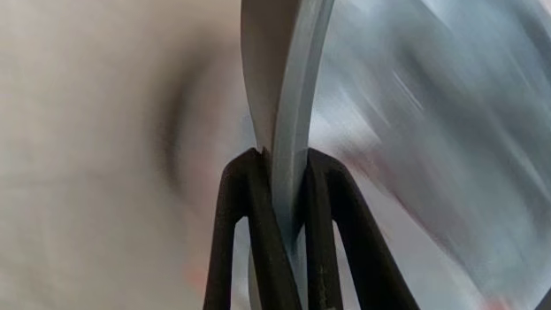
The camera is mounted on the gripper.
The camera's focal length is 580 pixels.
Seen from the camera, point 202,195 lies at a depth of 0.558 meters.
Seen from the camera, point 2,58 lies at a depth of 0.461 meters.
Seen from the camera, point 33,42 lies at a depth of 0.470 meters.
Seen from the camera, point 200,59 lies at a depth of 0.536 meters.
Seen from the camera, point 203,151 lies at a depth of 0.549 meters.
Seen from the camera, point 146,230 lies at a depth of 0.538 meters.
